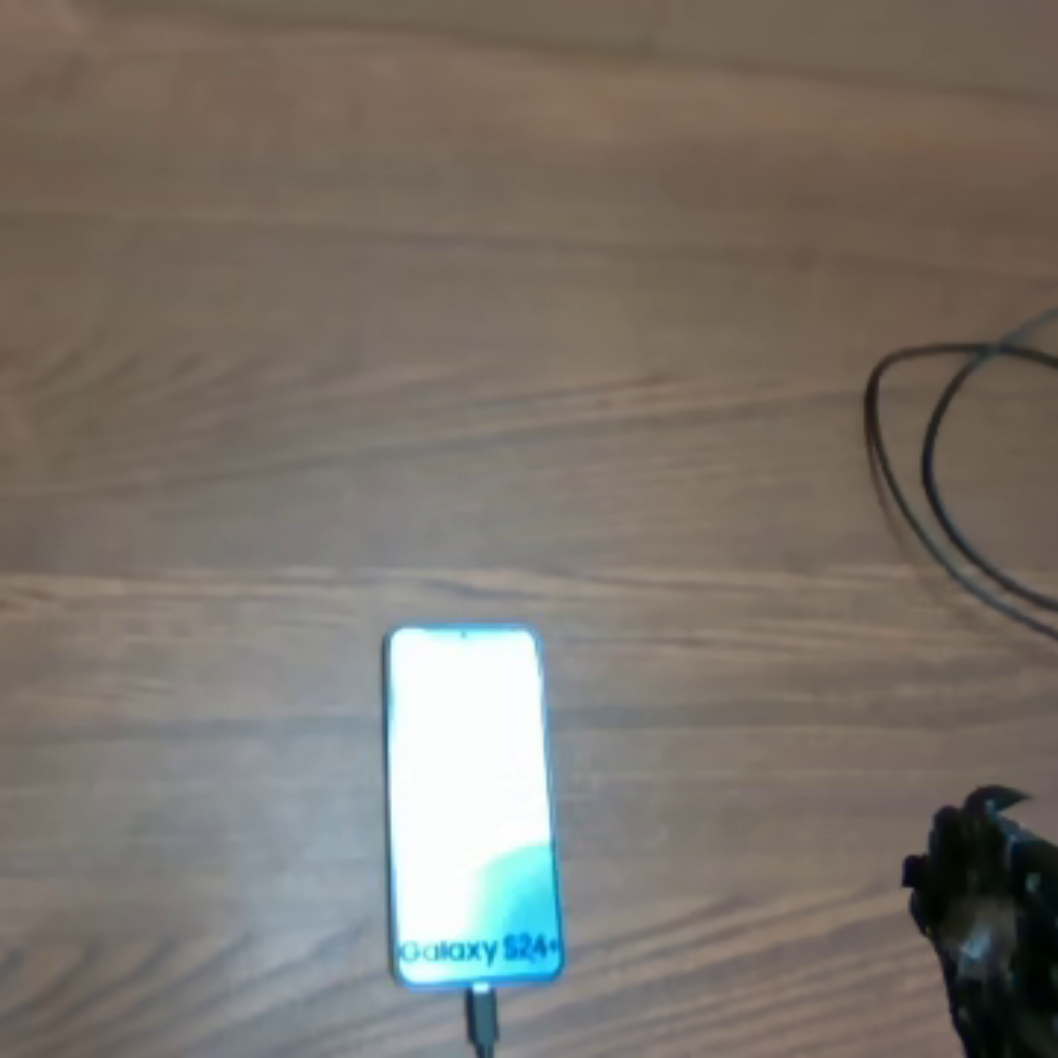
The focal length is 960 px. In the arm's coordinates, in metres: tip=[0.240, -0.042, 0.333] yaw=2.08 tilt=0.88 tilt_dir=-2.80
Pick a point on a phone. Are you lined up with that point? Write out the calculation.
Phone: at (477, 909)
Where the gripper would land if lowered vertically: (247, 922)
Gap right in the image ≈ 0.100 m
Gap up in the image ≈ 0.006 m
Image right, in the arm's axes = (cos(yaw), sin(yaw)) = (cos(2.08), sin(2.08)) = (-0.487, 0.873)
Image up, in the arm's axes = (-sin(yaw), cos(yaw)) = (-0.873, -0.487)
Move = gap right × image right + gap up × image up = 0.100 × (-0.487, 0.873) + 0.006 × (-0.873, -0.487) = (-0.054, 0.084) m
Goal = tip + move = (0.240, -0.042) + (-0.054, 0.084) = (0.186, 0.042) m
Distance to move = √((-0.054)² + 0.084²) = 0.100 m
Lined up (within 0.02 m)? 0.100 ≥ 0.02, so no
